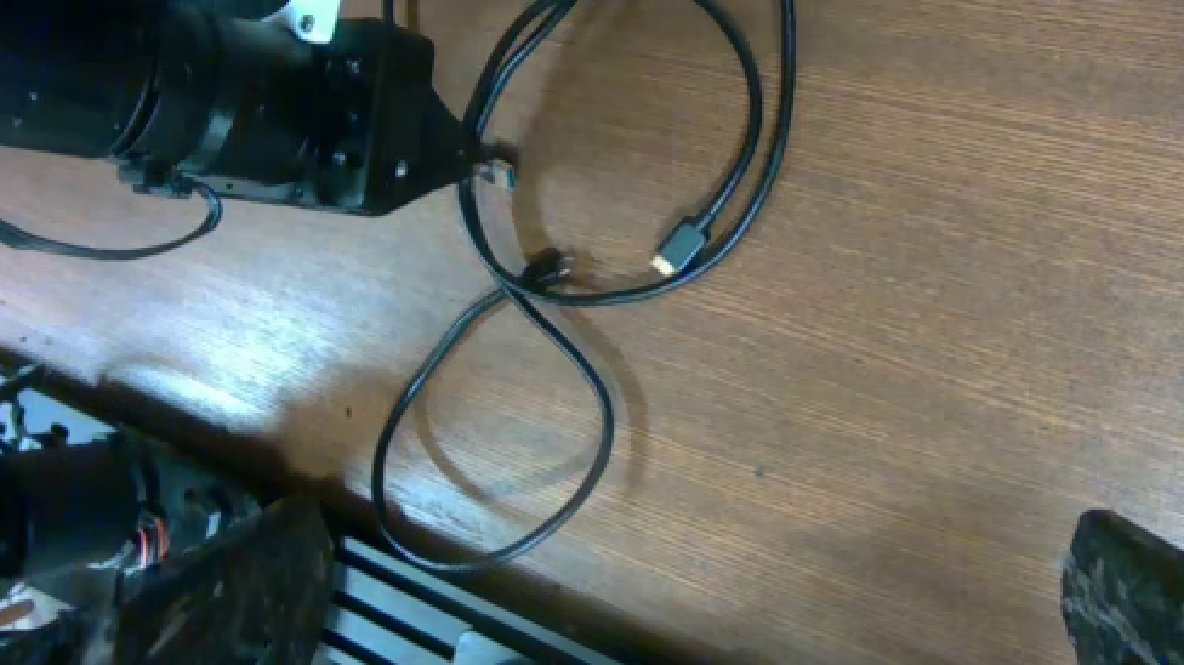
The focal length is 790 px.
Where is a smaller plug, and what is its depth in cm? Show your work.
Location: (680, 246)
Edges: (658, 269), (699, 228)
Size in pixels = √((699 - 658)² + (269 - 228)²) = 58 px
True size ≈ 2.7 cm
Depth = focal length · true size / size in pixels = 790 · 2.7 / 58 = 36.8 cm
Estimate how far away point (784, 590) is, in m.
0.329
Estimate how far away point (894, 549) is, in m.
0.316
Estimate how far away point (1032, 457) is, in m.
0.302
